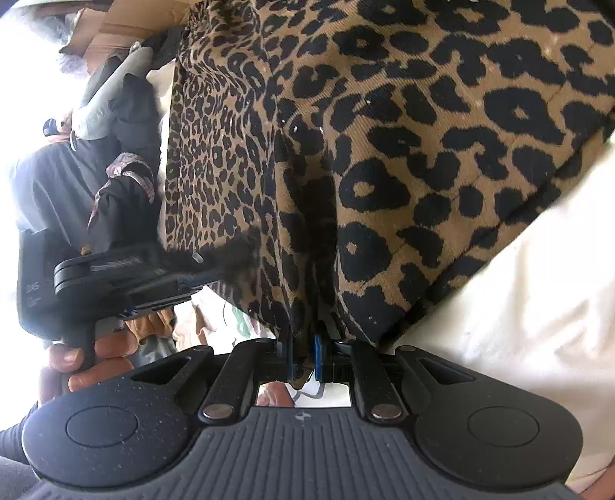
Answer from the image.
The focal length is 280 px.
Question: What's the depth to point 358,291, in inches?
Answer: 4.3

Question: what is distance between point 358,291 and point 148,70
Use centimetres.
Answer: 61.1

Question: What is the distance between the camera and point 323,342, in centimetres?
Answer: 10.5

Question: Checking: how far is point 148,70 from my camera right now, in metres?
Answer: 0.415

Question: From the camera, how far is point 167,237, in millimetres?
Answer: 417

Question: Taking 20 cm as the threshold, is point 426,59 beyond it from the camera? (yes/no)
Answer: No

